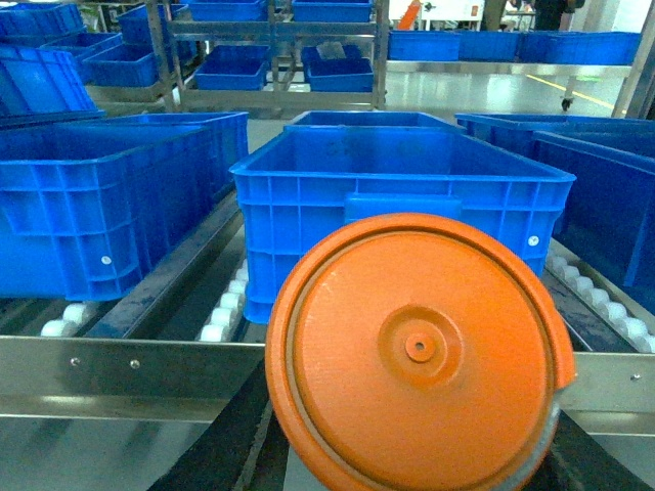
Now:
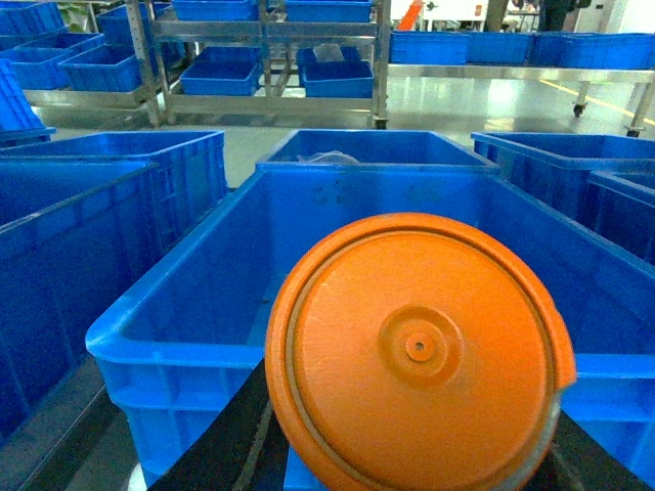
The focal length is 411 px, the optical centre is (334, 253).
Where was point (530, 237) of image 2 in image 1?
[479, 166]
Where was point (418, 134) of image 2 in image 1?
[409, 114]
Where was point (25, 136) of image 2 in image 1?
[84, 116]
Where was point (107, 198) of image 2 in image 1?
[183, 144]
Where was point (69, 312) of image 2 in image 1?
[165, 214]
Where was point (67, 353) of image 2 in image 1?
[164, 241]
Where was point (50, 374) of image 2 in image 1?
[158, 251]
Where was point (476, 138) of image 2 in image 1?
[458, 117]
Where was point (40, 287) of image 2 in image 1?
[153, 191]
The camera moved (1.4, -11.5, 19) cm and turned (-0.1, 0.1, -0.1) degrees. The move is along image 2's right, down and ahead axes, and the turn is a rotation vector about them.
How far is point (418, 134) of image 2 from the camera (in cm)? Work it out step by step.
Same point in image 1: (409, 114)
Lens distortion: small
Without the rotation = (409, 114) rotated by (0.1, -0.1, 0.1) degrees = (409, 113)
Disparity in y = 113 − 134 = -21 px
Pixels from centre = 113 − 253 = -140 px
Depth = (focal length × move down − pixels from centre × move ahead) / disparity = (411 × (-11.5) − (-140) × 19) / (-21) = (-4726.5 − (-2660)) / (-21) = -2066.5 / (-21) = 98.4 cm
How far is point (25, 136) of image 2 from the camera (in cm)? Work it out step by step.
Same point in image 1: (84, 116)
Lens distortion: small
Without the rotation = (84, 116) rotated by (0.1, -0.1, 0.1) degrees = (83, 115)
Disparity in x = 83 − 25 = 58 px
Pixels from centre = 83 − 334 = -251 px
Depth = (focal length × move right − pixels from centre × move ahead) / disparity = (411 × 1.4 − (-251) × 19) / 58 = (575.4 − (-4769)) / 58 = 5344.4 / 58 = 92.1 cm
